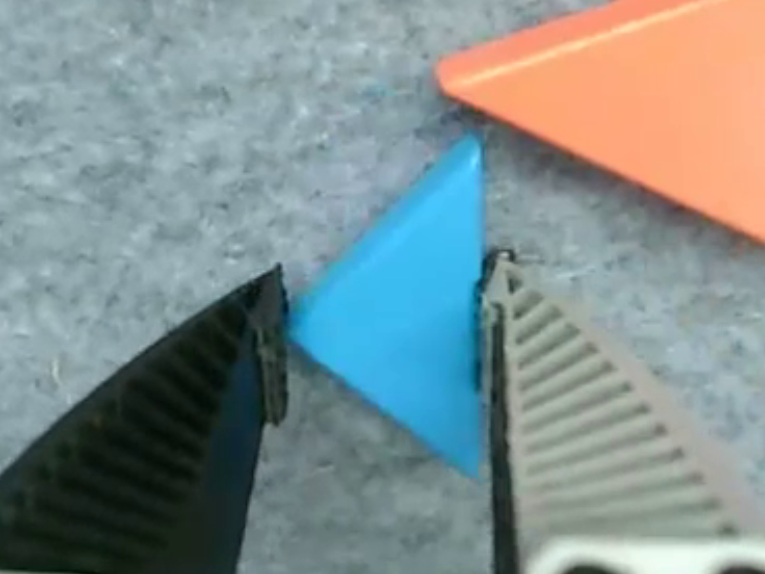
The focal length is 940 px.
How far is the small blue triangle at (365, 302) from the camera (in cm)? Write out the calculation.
True span ≈ 2.3 cm
Endpoints: (298, 302), (477, 304)
Span in pixels = sqrt((477 - 298)^2 + (304 - 302)^2) = 179 px
Distance = focal length * true span / span in pixels = 940 * 2.3 / 179 = 12.1 cm
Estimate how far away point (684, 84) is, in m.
0.10
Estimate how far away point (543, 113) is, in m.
0.10
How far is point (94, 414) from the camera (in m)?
0.10
